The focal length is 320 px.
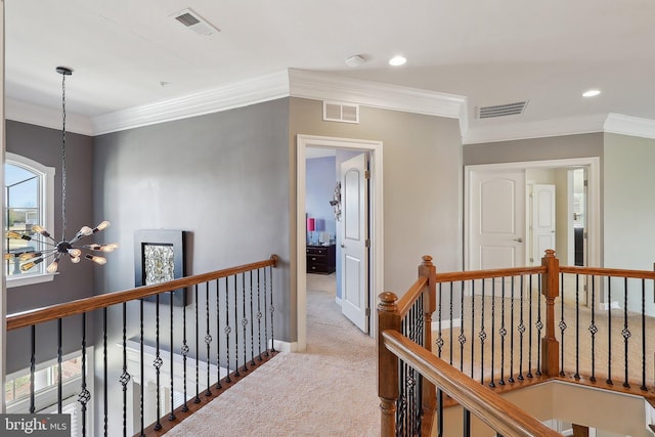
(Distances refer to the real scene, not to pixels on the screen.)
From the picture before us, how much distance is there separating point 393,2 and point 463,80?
151 cm

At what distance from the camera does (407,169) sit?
362 cm

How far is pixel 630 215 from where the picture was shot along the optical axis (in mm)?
4473

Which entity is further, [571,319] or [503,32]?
[571,319]

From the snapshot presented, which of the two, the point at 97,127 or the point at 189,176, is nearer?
the point at 189,176

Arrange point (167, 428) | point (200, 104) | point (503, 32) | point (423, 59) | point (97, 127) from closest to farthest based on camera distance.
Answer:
point (167, 428) → point (503, 32) → point (423, 59) → point (200, 104) → point (97, 127)

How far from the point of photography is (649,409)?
2467 mm

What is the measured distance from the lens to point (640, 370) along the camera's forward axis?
2.88 m

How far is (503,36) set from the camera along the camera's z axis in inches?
97.1

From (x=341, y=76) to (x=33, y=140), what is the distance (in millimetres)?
4076

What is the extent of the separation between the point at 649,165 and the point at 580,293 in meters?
2.10

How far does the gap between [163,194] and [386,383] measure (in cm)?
371

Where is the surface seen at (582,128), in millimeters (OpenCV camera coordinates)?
(3531, -1246, 4438)

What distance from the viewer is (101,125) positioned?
178 inches

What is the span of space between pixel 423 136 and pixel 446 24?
1.47 m

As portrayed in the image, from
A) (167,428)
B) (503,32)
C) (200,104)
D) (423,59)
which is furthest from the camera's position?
(200,104)

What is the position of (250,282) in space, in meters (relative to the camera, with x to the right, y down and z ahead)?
(-0.82, 0.68, 3.40)

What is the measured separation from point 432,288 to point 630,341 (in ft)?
9.91

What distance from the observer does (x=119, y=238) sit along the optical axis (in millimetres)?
4430

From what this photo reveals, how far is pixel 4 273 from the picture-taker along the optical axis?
1148 mm

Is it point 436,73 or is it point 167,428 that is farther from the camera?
point 436,73

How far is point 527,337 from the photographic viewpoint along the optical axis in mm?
3607

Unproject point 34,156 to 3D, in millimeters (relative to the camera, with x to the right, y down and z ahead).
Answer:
(-3805, -810, 4164)
